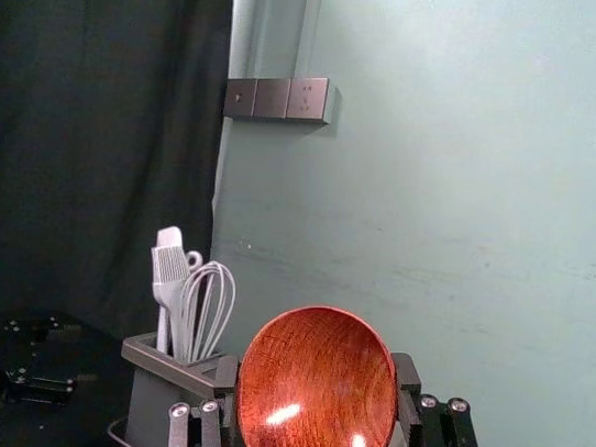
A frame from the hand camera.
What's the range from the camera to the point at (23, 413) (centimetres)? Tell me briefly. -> About 50.1 cm from the camera.
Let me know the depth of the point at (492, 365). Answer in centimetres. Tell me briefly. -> 74.3 cm, roughly.
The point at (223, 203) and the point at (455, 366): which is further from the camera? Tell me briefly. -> The point at (223, 203), it's more distant.
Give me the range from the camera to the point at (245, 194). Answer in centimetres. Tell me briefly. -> I'd say 99.6 cm.
